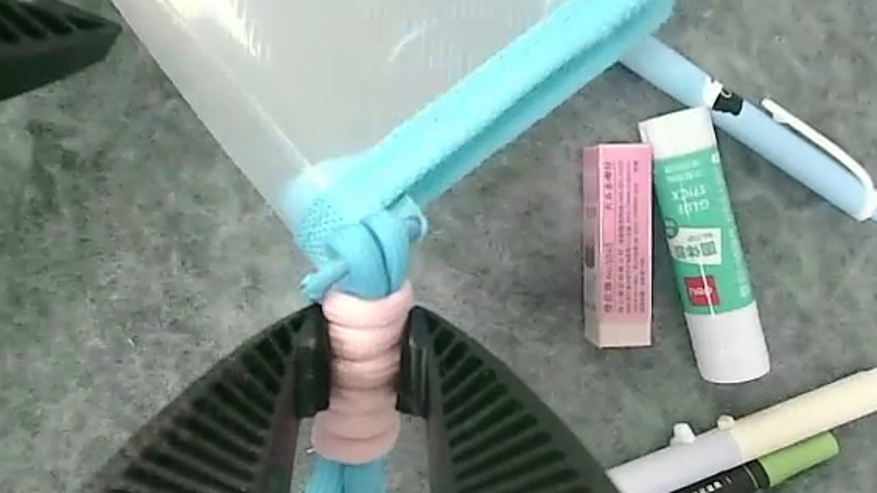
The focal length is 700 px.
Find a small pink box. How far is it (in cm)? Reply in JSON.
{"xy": [618, 243], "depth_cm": 20.2}
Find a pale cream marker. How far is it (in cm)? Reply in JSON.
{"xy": [786, 428], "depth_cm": 21.4}
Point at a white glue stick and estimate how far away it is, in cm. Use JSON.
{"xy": [708, 249], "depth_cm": 20.3}
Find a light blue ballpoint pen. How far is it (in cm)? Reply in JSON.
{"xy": [762, 125], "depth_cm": 21.3}
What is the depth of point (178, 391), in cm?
20.7
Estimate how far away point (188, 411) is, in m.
0.099
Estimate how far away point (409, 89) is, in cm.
17.7
